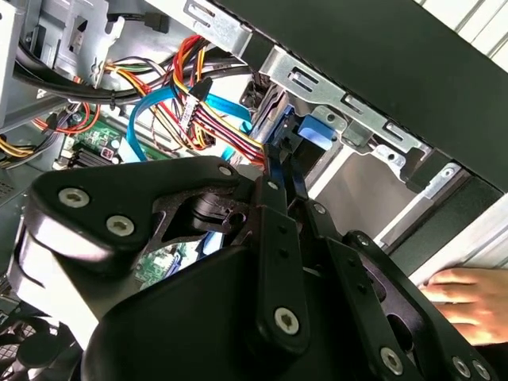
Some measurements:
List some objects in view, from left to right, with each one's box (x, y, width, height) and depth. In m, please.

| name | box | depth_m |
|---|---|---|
| multicolored wire bundle | [0, 134, 57, 35] | 0.270 |
| black cable connector | [46, 113, 12, 19] | 0.259 |
| green circuit board | [70, 119, 100, 41] | 0.306 |
| black cable | [107, 13, 38, 9] | 0.221 |
| black cable | [114, 48, 129, 27] | 0.212 |
| black cable | [114, 56, 130, 20] | 0.212 |
| blue flat cable | [126, 88, 126, 73] | 0.187 |
| green circuit board | [135, 247, 42, 42] | 0.384 |
| black cable connector | [144, 13, 26, 21] | 0.263 |

